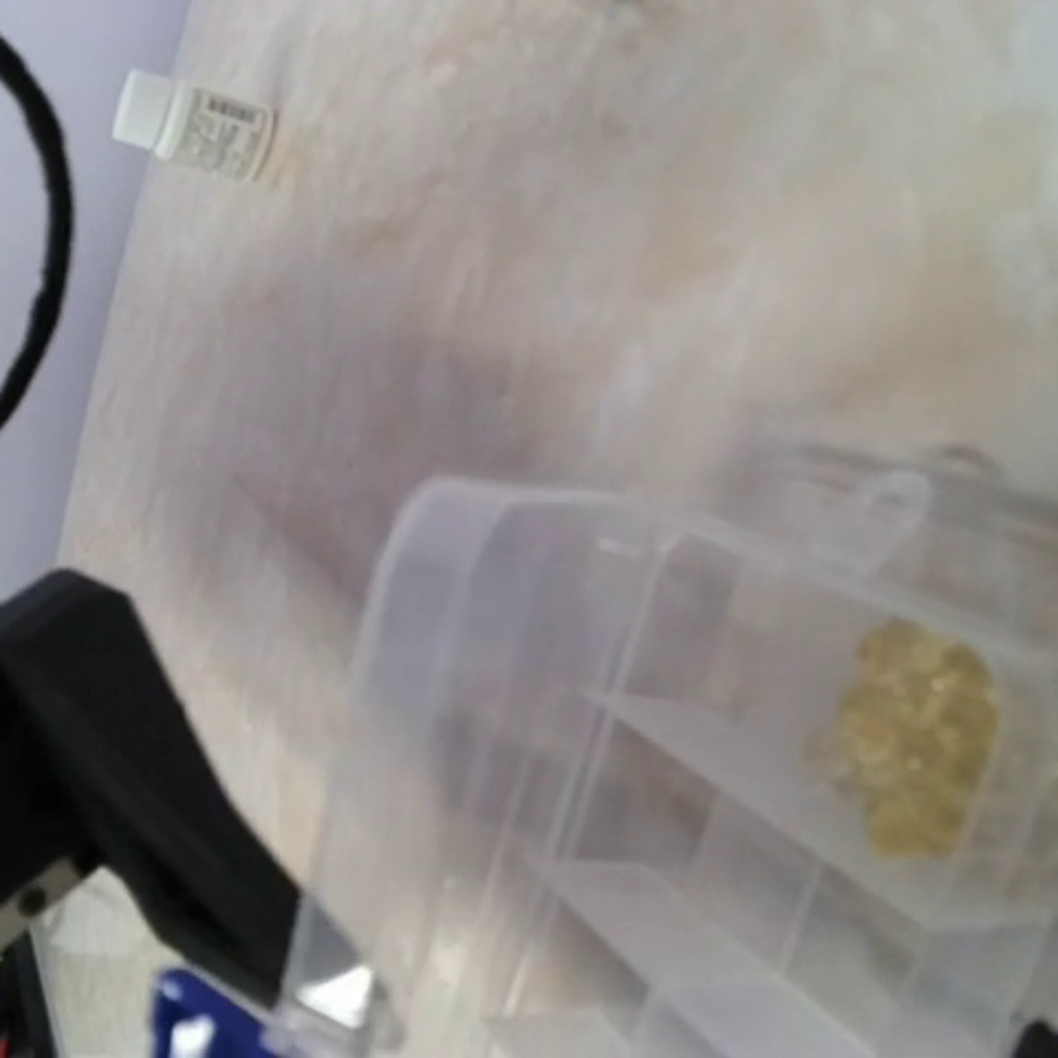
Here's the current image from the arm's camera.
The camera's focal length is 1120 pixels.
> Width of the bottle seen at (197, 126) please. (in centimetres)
3.0 centimetres
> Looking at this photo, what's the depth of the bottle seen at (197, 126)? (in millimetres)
414 millimetres
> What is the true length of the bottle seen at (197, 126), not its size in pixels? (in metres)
0.060 metres
